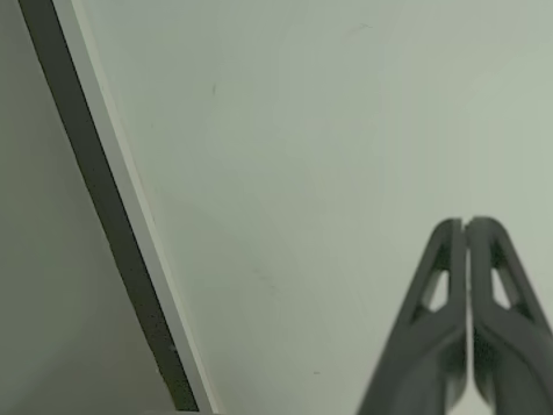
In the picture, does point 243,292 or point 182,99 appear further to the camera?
point 243,292

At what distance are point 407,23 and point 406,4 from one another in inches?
0.83

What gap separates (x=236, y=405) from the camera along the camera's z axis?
3.420 feet

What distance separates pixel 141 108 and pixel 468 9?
413 mm

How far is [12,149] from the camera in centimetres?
72.9

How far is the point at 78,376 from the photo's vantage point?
841mm

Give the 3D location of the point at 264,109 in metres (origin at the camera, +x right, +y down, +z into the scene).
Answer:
(-0.012, -0.117, 0.711)

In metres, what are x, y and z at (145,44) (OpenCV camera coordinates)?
(-0.142, -0.186, 0.710)

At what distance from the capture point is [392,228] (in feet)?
2.466

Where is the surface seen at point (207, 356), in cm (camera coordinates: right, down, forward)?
(-10.3, 23.9, 99.0)

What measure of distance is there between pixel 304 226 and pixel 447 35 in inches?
12.77

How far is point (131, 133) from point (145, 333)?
1.152ft

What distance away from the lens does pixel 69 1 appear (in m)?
0.697

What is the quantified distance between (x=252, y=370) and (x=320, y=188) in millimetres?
383

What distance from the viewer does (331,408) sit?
3.242 ft

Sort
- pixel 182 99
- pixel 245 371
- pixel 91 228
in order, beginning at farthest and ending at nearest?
pixel 245 371
pixel 91 228
pixel 182 99

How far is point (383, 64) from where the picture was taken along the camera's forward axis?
63.2cm

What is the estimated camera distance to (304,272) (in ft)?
2.740

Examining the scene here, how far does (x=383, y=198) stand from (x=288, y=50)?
0.710 feet

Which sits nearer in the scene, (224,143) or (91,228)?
(224,143)

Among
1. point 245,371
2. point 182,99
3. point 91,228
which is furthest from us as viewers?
point 245,371

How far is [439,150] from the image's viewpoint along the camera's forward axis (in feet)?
2.194

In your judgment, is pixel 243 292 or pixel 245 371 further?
pixel 245 371
